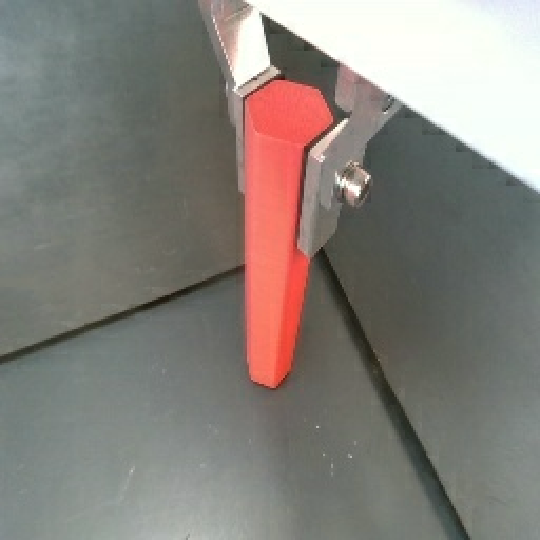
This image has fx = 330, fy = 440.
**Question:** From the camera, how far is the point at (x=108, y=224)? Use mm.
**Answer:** Somewhere near 242 mm.

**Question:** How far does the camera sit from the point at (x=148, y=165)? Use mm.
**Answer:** About 244 mm.

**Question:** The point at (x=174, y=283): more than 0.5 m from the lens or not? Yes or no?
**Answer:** no

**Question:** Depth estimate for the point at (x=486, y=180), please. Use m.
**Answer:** The camera is 0.208 m from the point at (x=486, y=180).

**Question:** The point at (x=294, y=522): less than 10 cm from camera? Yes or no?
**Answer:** no

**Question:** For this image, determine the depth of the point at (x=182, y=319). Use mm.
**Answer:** That's 259 mm.

